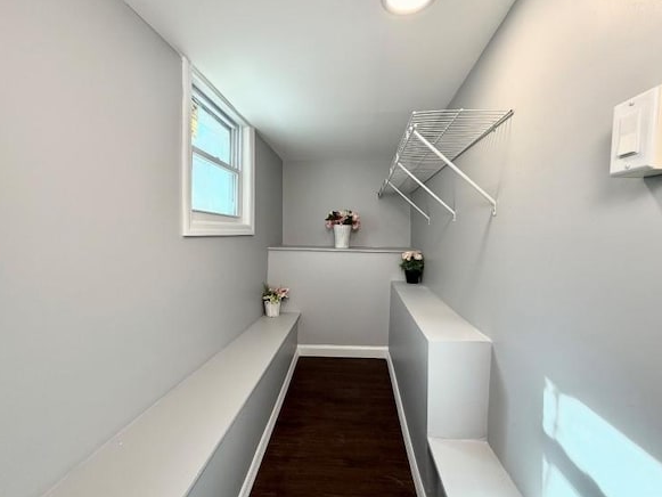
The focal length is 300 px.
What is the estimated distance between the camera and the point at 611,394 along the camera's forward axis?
2.16 feet

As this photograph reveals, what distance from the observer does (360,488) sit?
5.22ft

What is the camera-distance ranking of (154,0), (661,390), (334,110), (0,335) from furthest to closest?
1. (334,110)
2. (154,0)
3. (0,335)
4. (661,390)

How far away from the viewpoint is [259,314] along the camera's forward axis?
2896mm

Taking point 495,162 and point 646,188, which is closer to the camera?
point 646,188

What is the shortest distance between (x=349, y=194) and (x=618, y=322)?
3.18 meters

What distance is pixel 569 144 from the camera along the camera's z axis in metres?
0.80

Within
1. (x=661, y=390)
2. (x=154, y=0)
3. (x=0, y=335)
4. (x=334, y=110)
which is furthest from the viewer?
(x=334, y=110)

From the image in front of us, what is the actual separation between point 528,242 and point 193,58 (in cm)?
179

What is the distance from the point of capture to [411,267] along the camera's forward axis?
9.51 feet

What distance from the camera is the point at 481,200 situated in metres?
1.39

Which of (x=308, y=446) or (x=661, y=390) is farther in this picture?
(x=308, y=446)

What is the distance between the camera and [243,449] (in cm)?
149

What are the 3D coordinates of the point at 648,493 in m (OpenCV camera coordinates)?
(0.61, 0.47, 0.57)

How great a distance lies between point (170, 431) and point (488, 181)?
67.5 inches

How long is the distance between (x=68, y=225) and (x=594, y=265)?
150 cm

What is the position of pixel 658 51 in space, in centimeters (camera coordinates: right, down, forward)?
(63, -38, 56)

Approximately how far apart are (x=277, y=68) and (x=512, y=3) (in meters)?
1.11

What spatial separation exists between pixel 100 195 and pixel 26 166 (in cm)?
24

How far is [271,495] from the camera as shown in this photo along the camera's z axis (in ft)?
5.08

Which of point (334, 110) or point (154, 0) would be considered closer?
point (154, 0)

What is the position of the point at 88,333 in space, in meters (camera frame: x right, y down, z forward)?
(-0.84, 0.29, 1.04)

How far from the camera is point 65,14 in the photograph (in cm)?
93
